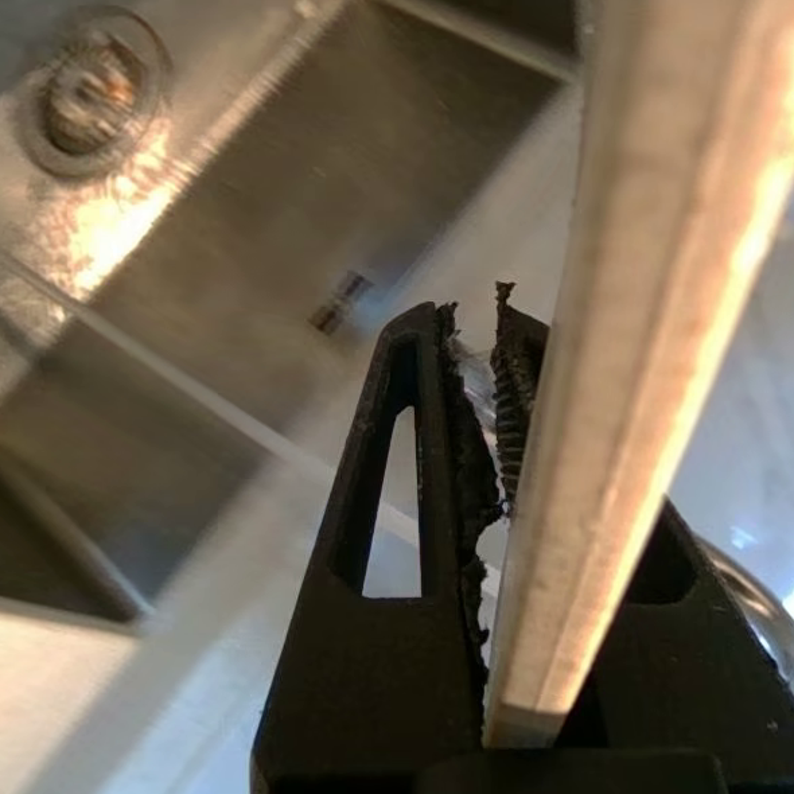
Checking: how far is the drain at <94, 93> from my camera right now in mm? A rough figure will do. 565 millimeters
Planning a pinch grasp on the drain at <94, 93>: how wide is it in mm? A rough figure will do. 116 millimeters
